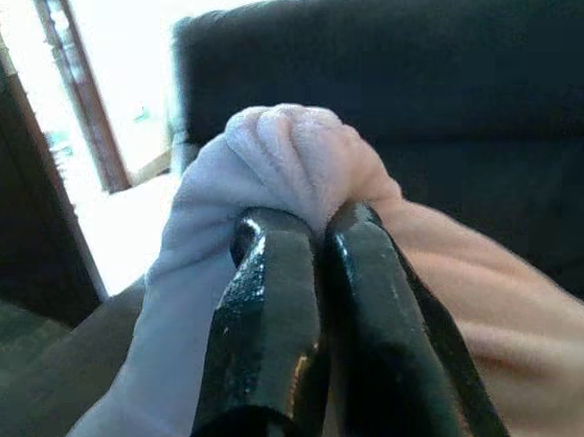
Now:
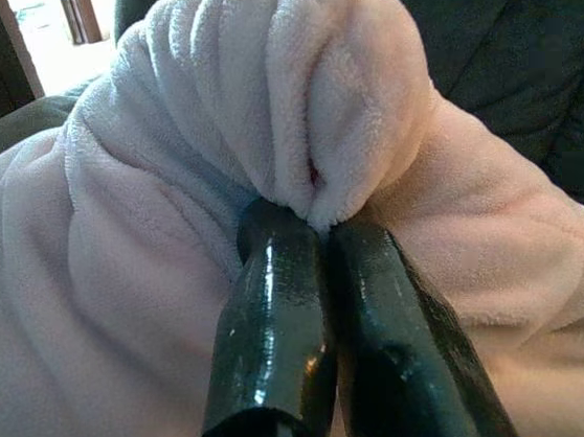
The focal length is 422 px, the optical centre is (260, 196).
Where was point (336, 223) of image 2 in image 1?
moved
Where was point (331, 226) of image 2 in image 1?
moved
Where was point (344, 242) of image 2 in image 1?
on the gripper
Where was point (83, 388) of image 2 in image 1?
out of view
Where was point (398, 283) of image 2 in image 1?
on the gripper
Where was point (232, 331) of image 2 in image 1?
on the gripper
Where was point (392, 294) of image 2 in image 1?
on the gripper
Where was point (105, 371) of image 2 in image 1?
out of view
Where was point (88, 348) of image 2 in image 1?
out of view
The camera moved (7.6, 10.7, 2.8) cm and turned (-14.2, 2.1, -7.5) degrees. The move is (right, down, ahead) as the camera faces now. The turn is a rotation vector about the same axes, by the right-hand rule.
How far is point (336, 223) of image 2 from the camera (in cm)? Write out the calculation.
Match in image 1: it moved, so can't triangulate
Depth ≈ 8.0 cm
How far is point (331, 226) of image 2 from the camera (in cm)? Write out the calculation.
Match in image 1: it moved, so can't triangulate
Depth ≈ 8.0 cm
